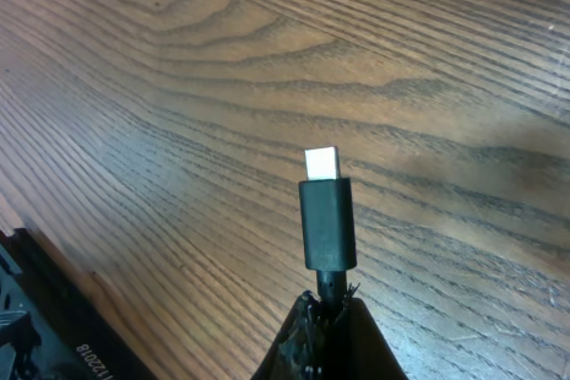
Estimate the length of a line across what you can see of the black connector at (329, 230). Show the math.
Real size ≈ 1.2 cm
Edges: (302, 233), (354, 229)
Size in the image = √((354 − 302)² + (233 − 229)²) = 52 px
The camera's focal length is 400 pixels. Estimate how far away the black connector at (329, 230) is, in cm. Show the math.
Depth = focal length × real size ÷ size in the image = 400 × 1.2 ÷ 52 = 9.2 cm
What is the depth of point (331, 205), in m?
0.088
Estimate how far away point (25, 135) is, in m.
0.289
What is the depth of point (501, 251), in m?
0.135
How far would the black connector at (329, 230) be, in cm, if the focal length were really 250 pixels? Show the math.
Depth = focal length × real size ÷ size in the image = 250 × 1.2 ÷ 52 = 5.8 cm
